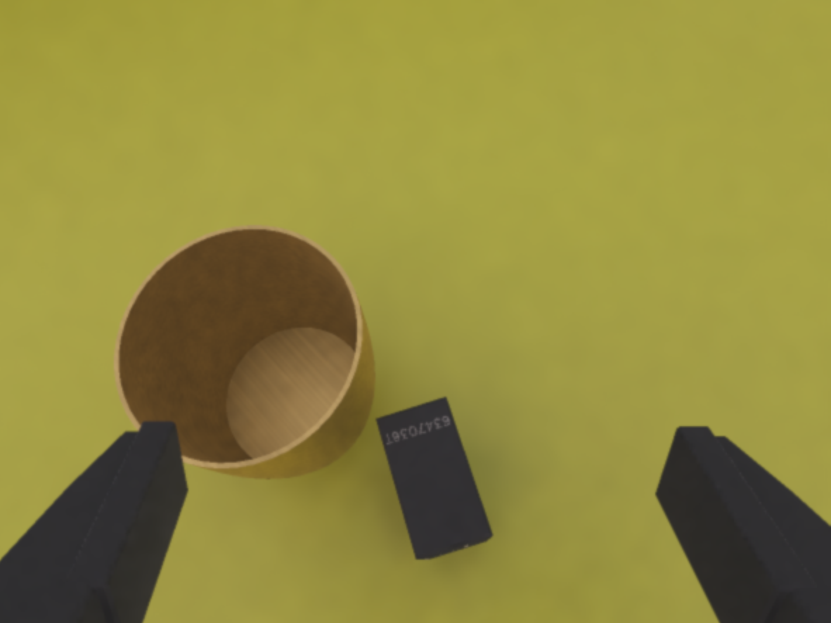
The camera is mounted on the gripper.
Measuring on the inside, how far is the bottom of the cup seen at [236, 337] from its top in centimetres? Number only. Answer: 6.2
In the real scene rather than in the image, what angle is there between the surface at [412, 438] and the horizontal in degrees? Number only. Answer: 0
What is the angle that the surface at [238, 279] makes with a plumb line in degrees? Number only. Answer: 4
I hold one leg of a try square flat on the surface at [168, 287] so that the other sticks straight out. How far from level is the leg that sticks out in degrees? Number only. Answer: 1
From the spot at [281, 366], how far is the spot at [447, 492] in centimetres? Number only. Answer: 8.8
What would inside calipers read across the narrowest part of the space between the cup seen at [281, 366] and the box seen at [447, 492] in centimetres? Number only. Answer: 0.6
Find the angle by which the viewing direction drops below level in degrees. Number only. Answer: 68
